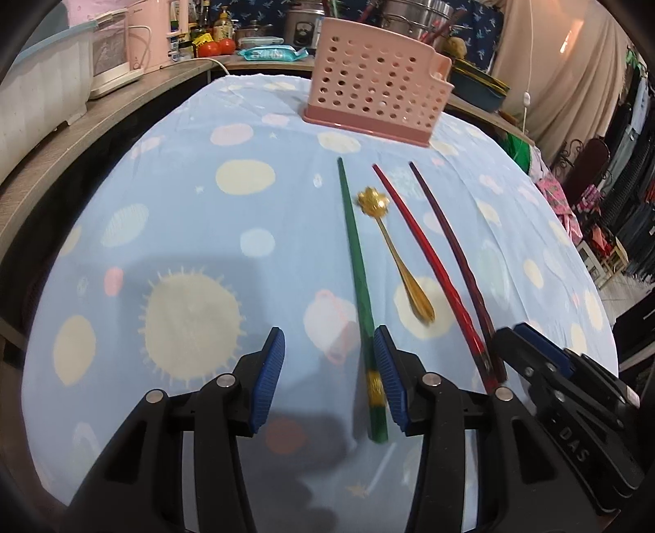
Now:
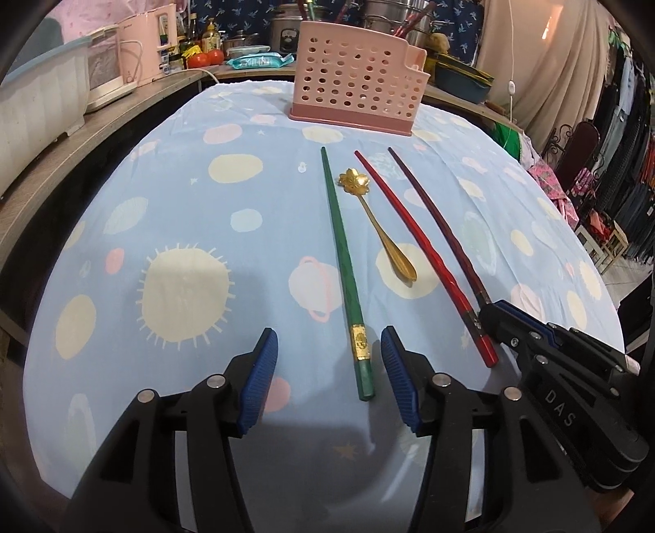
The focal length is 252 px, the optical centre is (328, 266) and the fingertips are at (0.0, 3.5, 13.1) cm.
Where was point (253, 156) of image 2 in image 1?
[264, 164]
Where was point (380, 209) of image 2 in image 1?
[399, 236]
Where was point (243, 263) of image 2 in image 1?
[255, 294]
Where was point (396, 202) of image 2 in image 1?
[414, 227]
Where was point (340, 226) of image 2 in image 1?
[358, 255]
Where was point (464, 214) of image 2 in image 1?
[481, 242]
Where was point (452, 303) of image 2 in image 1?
[466, 344]
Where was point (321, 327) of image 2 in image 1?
[337, 371]
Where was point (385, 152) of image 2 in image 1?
[404, 167]
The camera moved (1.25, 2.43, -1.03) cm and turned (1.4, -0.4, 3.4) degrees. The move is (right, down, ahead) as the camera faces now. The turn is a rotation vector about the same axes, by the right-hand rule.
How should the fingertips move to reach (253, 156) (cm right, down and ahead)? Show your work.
In image 1: (264, 164)
Lens distortion: too large to triangulate
Estimated depth ≈ 22.8 cm
Right of the camera ≈ -7.5 cm
Down from the camera ≈ -10.9 cm
From the fingertips = (right, down, depth) − fingertips = (-7.5, -10.9, 22.8) − (0.0, 3.5, 13.1) = (-7.5, -14.4, 9.7) cm
Between the fingers? no
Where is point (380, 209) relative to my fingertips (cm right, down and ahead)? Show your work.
In image 1: (399, 236)
Lens distortion: small
Corrected for the turn = (399, 236) rotated by (-1.4, 0.4, -3.4) degrees = (399, 238)
Disparity in y = 238 − 209 = 29 px
Pixels from centre = 238 − 266 = -28 px
Depth = (focal length × move down − pixels from centre × move ahead) / disparity = (252 × 2.43 − (-28) × (-1.03)) / 29 = (612.36 − 28.84) / 29 = 583.52 / 29 = 20.1 cm
Right of the camera ≈ 4.3 cm
Down from the camera ≈ -4.6 cm
From the fingertips = (right, down, depth) − fingertips = (4.3, -4.6, 20.1) − (0.0, 3.5, 13.1) = (4.3, -8.1, 7.0) cm
Between the fingers? no
